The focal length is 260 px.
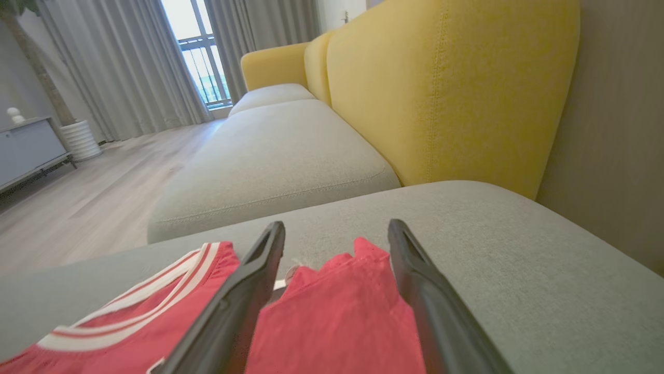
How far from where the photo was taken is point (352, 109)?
36.93 inches

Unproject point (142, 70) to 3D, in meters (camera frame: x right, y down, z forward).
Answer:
(-2.240, -1.610, 2.919)

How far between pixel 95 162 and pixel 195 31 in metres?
1.879

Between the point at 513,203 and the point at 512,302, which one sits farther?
the point at 513,203

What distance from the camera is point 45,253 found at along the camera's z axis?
3.605ft

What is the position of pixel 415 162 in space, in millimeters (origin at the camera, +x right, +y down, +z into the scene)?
(174, -95, 538)

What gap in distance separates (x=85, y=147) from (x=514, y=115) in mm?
3518

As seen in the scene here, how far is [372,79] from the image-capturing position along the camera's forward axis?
66.7cm

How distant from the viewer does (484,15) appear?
1.257 feet

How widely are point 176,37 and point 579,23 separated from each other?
12.079ft

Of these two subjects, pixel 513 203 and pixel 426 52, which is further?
pixel 426 52

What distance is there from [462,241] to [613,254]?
152 mm

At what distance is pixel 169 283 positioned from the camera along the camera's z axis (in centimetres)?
24.2

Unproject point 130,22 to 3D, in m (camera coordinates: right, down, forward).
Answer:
(-2.219, -2.042, 2.677)

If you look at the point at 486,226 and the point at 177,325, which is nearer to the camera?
the point at 177,325

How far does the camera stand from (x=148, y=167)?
77.11 inches

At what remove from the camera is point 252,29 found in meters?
2.912

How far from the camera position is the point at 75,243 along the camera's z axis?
113.4 cm

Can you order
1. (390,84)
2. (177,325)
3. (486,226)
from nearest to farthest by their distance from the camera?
1. (177,325)
2. (486,226)
3. (390,84)

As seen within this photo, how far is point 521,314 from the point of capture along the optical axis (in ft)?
0.639

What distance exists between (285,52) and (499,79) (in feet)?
7.743

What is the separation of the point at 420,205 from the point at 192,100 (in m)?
3.615

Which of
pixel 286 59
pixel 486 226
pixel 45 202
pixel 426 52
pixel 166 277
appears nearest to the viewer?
pixel 166 277
